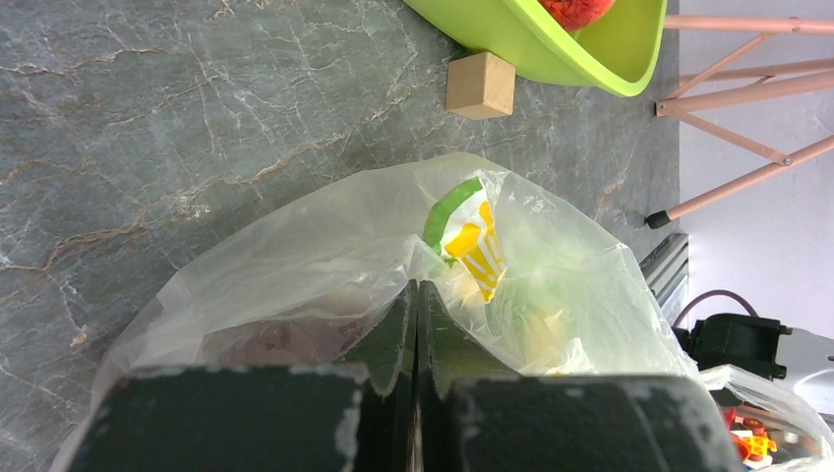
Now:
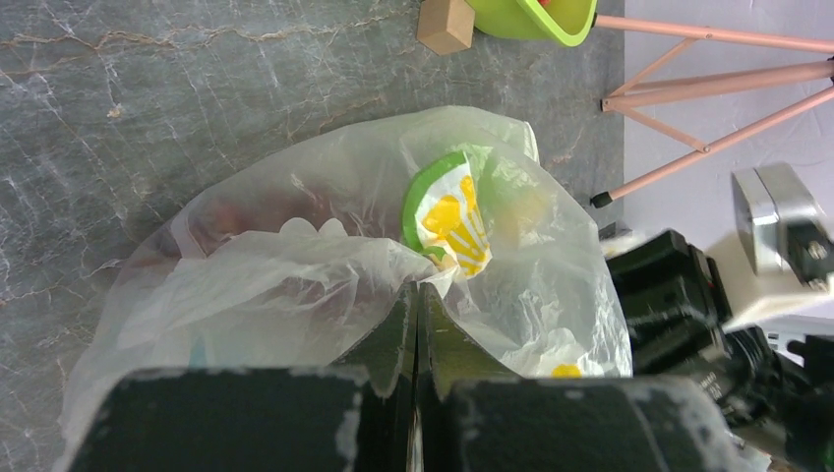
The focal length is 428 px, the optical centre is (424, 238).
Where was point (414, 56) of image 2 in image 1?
[444, 131]
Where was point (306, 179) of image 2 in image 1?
hidden
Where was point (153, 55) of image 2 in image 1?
[120, 249]
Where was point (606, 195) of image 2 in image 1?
[663, 214]
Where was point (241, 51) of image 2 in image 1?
[232, 202]
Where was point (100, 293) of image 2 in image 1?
out of view
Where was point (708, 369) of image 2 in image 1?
out of view
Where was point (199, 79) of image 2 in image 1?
[182, 256]
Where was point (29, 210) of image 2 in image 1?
out of view
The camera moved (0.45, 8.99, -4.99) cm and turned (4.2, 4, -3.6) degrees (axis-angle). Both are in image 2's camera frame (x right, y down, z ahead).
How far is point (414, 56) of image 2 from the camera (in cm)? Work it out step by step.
Match in image 1: (444, 131)
Lens distortion: small
Without the rotation = (444, 131) rotated by (-4.2, -4, 3.6) degrees = (420, 164)
Parallax in y = 164 − 56 = 108 px
Pixels from centre = 164 − 238 = -74 px
Depth = (focal length × move down − pixels from centre × move ahead) ÷ parallax = (428 × 8.99 − (-74) × (-4.99)) ÷ 108 = (3847.72 − 369.26) ÷ 108 = 3478.46 ÷ 108 = 32.2 cm
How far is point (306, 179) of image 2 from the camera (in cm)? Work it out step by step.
Match in image 1: hidden, so can't triangulate
Depth by eye ≈ 23.1 cm
